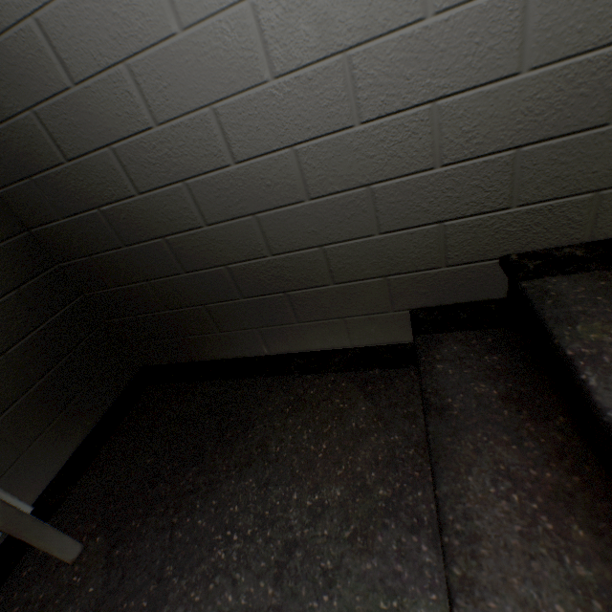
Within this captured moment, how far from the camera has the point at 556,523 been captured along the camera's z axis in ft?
1.88

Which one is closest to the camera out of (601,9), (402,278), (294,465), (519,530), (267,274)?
(519,530)

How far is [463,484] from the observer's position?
67cm

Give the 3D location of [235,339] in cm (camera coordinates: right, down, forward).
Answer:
(-34, 16, 148)

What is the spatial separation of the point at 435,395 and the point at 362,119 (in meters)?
0.79

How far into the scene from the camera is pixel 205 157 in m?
0.98

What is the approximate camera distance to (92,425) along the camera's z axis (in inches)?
56.7

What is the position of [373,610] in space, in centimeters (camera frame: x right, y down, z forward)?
(15, 68, 68)

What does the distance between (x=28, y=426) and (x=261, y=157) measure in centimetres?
136

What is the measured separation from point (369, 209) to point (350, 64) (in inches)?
15.0

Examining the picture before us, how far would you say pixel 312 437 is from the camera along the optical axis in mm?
1065

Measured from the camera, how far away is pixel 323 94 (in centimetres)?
83

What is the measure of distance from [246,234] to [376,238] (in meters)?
0.47

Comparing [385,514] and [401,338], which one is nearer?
[385,514]

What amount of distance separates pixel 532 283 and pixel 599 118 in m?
0.42

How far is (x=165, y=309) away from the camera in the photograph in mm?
1438

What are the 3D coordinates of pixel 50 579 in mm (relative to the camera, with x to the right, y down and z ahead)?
(-786, 839, 940)

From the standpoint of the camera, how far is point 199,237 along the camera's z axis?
1.17 m

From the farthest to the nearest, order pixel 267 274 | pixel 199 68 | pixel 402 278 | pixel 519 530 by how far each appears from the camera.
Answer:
pixel 267 274 > pixel 402 278 > pixel 199 68 > pixel 519 530

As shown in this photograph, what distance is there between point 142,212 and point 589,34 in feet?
4.43

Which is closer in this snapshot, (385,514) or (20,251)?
(385,514)

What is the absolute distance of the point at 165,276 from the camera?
1317 millimetres

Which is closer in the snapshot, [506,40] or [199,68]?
[506,40]
